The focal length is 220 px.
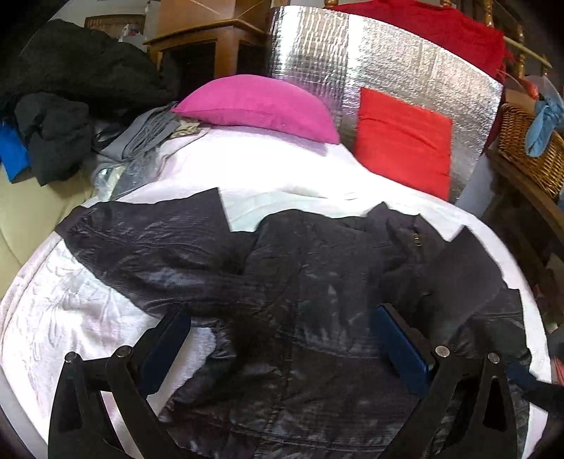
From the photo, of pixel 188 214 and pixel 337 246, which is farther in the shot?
pixel 337 246

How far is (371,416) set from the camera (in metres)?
0.13

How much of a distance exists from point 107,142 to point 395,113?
2.903 ft

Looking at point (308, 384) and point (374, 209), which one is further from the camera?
point (374, 209)

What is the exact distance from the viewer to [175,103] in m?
0.46

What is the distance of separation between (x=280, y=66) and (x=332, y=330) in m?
0.92

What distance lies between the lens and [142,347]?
6.9cm

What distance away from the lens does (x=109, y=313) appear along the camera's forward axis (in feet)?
0.61

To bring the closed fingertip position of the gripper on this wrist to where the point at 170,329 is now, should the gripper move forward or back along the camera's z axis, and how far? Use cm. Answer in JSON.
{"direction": "back", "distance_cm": 4.4}

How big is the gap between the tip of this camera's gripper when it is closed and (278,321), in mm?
79

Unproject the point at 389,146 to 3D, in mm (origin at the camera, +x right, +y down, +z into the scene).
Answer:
(357, -317, 598)

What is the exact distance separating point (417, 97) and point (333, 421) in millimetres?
982

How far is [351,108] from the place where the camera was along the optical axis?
713 millimetres

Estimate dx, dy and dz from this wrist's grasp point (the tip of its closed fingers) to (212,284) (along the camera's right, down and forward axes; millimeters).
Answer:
(-60, 2, 51)

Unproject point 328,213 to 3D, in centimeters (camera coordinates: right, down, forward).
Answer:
(8.5, -5.3, 38.4)

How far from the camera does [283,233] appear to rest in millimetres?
278

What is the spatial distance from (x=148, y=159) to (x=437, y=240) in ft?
2.11

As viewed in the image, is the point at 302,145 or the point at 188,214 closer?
the point at 188,214

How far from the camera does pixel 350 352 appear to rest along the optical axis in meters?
0.18

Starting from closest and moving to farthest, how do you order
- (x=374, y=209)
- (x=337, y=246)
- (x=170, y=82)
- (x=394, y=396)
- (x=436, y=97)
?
(x=394, y=396) < (x=337, y=246) < (x=374, y=209) < (x=170, y=82) < (x=436, y=97)

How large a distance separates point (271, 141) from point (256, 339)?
42.2 centimetres

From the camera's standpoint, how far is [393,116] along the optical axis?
23.75 inches

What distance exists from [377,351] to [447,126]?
0.88 metres

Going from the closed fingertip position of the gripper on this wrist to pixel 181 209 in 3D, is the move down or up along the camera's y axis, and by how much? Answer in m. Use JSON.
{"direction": "up", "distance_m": 0.077}

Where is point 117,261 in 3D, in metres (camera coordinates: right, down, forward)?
(-0.207, 0.024, 0.217)

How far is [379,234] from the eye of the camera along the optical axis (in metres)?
0.32

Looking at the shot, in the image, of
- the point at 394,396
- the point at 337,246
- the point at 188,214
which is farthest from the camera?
the point at 337,246
